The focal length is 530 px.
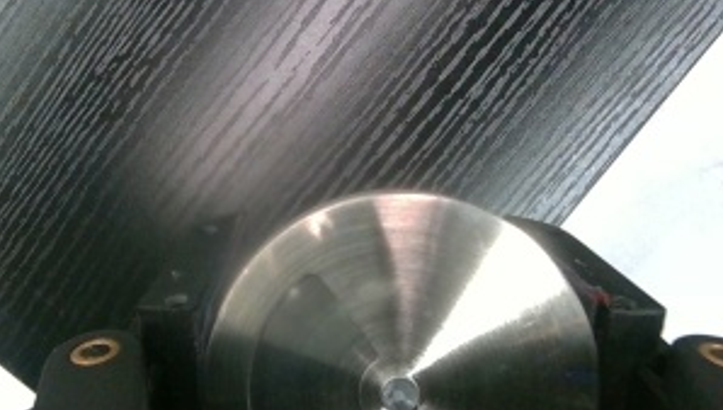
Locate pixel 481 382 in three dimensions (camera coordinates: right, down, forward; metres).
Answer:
(0.016, 0.025, 0.073)

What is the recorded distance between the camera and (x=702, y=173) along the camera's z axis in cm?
40.1

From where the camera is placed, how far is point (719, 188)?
403 mm

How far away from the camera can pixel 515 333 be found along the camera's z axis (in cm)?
7.4

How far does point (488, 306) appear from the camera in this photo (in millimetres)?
74

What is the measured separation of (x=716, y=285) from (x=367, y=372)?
0.423m

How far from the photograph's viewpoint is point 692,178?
0.400 metres

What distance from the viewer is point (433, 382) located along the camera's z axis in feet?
0.239

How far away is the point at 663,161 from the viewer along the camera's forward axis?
399 mm

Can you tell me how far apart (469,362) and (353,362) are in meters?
0.016

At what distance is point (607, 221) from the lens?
1.316 feet

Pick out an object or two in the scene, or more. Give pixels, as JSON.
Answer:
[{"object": "shiny round metal lid", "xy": [401, 379]}]

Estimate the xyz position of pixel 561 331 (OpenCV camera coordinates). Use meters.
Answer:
(0.027, 0.017, 0.074)
